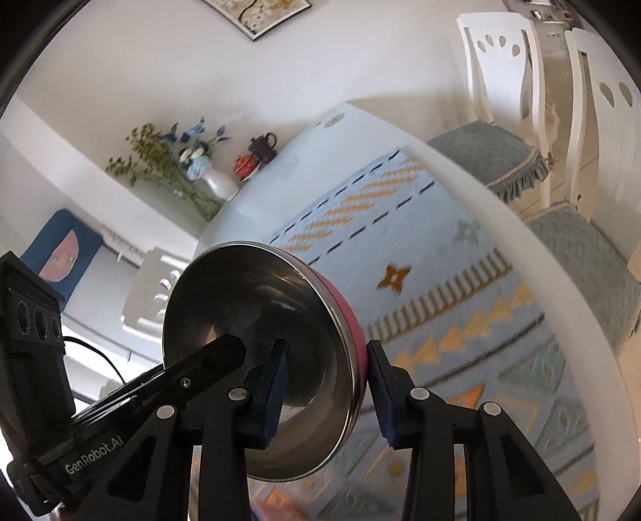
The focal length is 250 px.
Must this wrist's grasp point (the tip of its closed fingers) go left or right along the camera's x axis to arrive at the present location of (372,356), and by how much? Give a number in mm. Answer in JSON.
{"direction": "right", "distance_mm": 20}

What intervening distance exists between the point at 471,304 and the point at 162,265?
882mm

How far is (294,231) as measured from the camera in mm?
424

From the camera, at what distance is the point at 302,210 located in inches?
17.73

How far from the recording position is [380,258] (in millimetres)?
279

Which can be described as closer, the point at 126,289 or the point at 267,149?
the point at 267,149

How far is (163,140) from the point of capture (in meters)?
0.64

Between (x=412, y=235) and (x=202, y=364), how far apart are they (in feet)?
0.81

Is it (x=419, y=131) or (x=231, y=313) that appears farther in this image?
(x=419, y=131)

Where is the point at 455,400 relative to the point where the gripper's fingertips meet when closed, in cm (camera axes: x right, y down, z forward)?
(10.4, 5.6, 3.0)

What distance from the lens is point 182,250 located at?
0.86 meters

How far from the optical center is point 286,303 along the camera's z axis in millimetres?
129

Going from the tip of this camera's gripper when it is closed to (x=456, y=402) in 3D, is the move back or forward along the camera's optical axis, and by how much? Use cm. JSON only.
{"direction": "forward", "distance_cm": 2.8}

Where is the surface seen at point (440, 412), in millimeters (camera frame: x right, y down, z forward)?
(36, 40, 63)

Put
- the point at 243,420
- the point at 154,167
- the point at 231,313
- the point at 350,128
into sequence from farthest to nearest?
the point at 154,167
the point at 350,128
the point at 231,313
the point at 243,420

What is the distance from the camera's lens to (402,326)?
0.728 ft

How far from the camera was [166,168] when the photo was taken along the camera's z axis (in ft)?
2.31

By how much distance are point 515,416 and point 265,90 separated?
3.227 feet

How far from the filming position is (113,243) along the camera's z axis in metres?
0.72

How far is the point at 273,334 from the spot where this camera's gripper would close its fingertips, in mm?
30

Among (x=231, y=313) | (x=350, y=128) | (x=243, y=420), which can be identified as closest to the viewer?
(x=243, y=420)

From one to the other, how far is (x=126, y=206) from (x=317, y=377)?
0.97m

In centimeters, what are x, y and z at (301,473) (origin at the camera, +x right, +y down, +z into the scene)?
(-1.0, 8.8, 8.9)

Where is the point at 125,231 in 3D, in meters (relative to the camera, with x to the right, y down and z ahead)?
(-0.790, -0.206, 0.734)

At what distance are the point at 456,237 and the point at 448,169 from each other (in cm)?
12.0

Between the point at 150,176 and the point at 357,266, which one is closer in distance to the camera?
the point at 357,266

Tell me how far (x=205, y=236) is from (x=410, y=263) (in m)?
0.78
